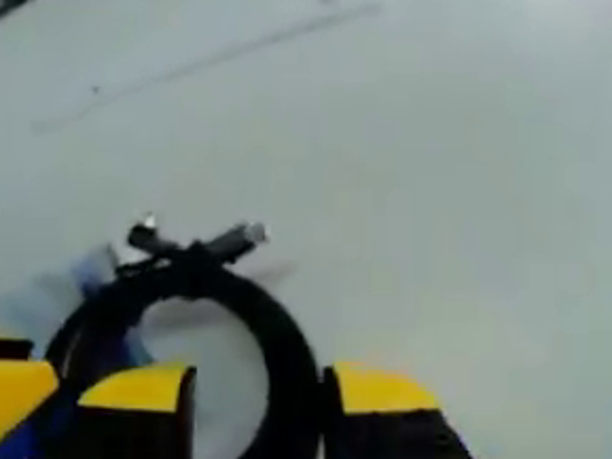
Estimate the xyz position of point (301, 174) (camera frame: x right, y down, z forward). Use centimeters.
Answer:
(-0.2, -2.5, 20.6)

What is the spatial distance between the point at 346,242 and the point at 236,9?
259mm

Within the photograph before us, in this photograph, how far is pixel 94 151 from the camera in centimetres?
27.2

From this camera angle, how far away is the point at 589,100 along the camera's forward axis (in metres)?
0.180

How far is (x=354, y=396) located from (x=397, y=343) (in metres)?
0.058

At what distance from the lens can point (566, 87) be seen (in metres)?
0.189

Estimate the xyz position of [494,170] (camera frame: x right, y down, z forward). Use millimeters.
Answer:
(80, -23, 176)

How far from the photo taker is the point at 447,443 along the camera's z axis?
0.075 m

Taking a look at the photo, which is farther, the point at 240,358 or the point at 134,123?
the point at 134,123

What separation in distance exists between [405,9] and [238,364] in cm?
23.9

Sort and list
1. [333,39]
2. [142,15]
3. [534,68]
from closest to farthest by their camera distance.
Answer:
[534,68] < [333,39] < [142,15]

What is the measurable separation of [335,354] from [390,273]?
0.036 m

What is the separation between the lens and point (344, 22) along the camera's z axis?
277 mm

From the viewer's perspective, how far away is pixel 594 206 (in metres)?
0.152

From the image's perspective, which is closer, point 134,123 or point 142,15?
point 134,123

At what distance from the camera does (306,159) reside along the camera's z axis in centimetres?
21.1

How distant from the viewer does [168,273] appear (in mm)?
164

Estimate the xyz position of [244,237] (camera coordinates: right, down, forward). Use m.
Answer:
(-0.022, 0.003, 0.161)

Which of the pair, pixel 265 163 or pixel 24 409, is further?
pixel 265 163

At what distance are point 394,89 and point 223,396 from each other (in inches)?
6.62

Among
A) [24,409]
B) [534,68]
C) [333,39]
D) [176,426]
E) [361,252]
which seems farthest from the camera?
[333,39]

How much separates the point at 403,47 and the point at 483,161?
0.100m

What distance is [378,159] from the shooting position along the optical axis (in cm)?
19.8
